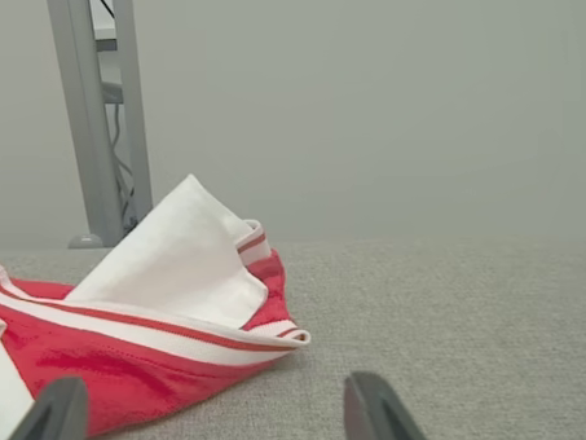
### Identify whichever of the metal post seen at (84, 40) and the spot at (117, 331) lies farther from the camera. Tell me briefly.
The metal post seen at (84, 40) is deeper.

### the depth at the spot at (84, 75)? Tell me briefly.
The depth is 60cm.

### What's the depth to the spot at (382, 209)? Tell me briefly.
Maybe 69cm.

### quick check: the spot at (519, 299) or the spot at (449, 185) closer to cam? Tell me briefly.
The spot at (519, 299) is closer to the camera.

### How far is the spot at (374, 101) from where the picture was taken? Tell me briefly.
64cm, roughly.

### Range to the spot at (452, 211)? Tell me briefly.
Its depth is about 70cm.

